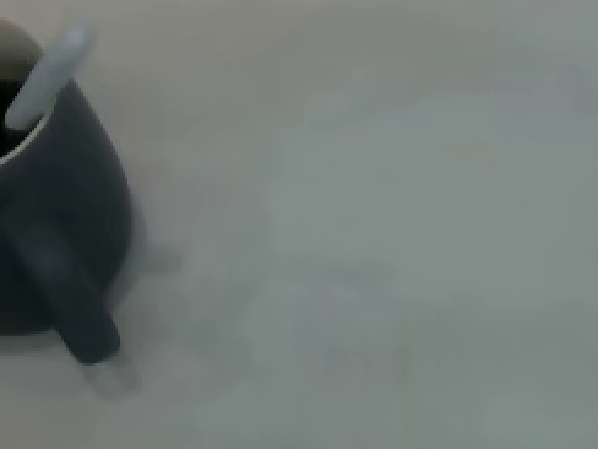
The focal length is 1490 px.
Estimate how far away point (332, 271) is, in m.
0.571
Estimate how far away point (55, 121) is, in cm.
50.2
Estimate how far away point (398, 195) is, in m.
0.589
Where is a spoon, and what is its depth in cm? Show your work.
Pixel: (62, 60)
Opposite edges: (13, 131), (85, 23)
Apparent span = √((85 − 13)² + (131 − 23)²) = 130 px
Real span ≈ 4.4 cm
Depth = focal length × real span ÷ apparent span = 1490 × 4.4 ÷ 130 = 50.4 cm
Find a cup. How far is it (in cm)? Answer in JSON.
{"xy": [8, 246], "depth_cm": 52.5}
